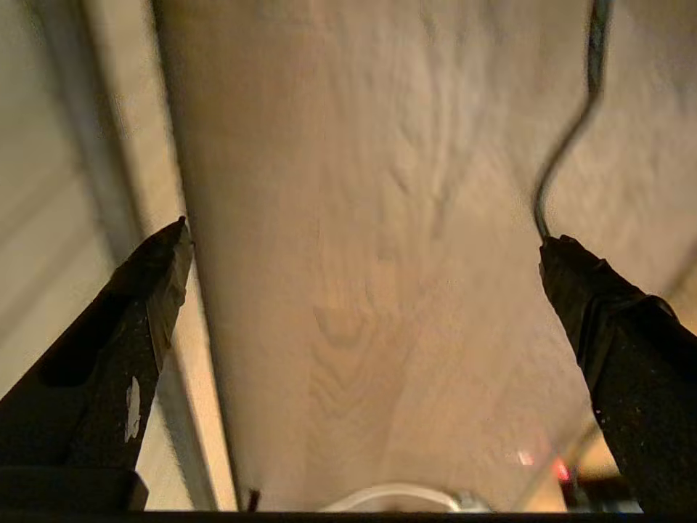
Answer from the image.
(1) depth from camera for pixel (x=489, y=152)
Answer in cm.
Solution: 41.2 centimetres
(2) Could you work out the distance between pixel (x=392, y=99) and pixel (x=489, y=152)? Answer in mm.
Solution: 96 millimetres
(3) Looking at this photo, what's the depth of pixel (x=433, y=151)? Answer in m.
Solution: 0.414 metres
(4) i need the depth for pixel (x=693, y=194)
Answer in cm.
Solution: 42.4 centimetres
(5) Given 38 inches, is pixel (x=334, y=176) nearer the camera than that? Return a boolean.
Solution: true
